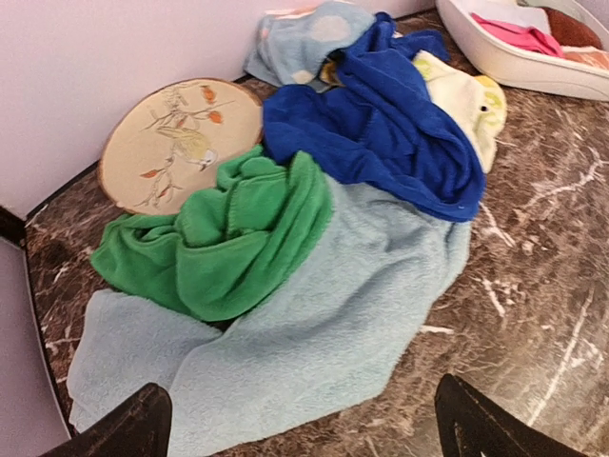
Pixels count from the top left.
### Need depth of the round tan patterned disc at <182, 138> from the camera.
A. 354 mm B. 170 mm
A

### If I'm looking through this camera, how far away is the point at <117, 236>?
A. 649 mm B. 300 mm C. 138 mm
B

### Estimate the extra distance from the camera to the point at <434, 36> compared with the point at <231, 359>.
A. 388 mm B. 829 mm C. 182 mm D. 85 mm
C

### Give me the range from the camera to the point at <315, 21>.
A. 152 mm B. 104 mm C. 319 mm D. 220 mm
C

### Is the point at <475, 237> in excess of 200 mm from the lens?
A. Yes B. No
A

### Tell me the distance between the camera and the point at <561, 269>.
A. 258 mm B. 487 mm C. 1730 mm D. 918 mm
A

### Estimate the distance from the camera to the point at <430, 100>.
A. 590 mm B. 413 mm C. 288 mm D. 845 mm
C

